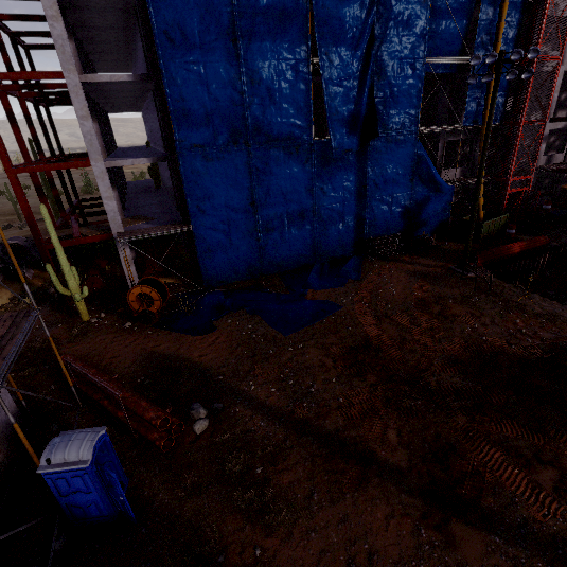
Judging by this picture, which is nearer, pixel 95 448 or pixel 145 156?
pixel 95 448

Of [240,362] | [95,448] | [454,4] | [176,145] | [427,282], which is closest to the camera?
[95,448]

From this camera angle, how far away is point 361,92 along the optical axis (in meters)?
20.5

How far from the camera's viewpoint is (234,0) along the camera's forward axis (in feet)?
55.5

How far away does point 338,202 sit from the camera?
2299 centimetres

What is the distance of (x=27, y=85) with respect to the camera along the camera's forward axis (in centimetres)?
1966

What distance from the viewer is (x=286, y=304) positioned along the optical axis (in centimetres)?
1872

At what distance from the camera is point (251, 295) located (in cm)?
2009

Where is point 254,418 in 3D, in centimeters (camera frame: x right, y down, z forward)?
(-97, 467, 1157)

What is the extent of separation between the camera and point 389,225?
25250mm

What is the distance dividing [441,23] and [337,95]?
8760 mm

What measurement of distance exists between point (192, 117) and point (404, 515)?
1903 cm

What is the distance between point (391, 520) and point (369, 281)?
47.0 feet

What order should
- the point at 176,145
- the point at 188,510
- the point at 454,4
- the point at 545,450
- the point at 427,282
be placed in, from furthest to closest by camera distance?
the point at 454,4 → the point at 427,282 → the point at 176,145 → the point at 545,450 → the point at 188,510

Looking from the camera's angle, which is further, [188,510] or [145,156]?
[145,156]

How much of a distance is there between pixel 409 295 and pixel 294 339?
7.54 meters

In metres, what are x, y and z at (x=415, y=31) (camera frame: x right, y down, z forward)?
(7.97, -15.06, 20.78)

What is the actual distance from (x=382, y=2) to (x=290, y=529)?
25.1 m

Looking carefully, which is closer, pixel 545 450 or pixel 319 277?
pixel 545 450

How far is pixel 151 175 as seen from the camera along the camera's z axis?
3646cm

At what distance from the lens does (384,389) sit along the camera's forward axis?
12.4m

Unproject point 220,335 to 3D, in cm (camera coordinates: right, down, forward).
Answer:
(-303, 257, 1656)

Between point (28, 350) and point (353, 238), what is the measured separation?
20.2 meters
